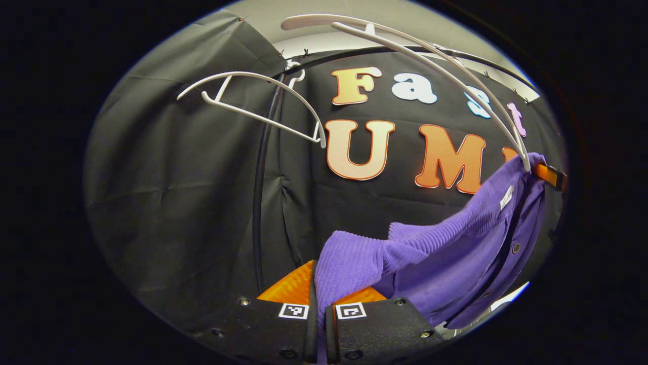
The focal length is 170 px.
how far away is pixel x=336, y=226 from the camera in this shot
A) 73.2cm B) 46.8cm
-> A) 73.2cm
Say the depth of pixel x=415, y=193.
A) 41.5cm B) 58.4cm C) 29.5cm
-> B) 58.4cm
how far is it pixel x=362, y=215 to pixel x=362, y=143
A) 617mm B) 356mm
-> B) 356mm
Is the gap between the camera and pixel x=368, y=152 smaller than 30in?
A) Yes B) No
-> A) Yes
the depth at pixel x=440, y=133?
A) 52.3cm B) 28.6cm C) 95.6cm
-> A) 52.3cm
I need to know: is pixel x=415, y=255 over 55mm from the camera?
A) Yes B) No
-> A) Yes
